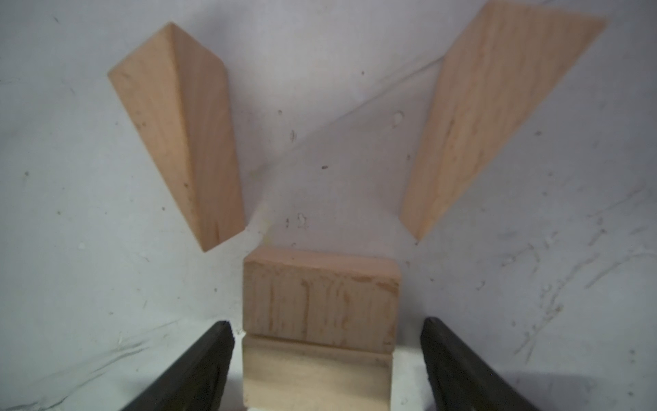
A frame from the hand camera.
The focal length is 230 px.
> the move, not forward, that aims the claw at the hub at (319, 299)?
0.2 centimeters left / 1.8 centimeters up
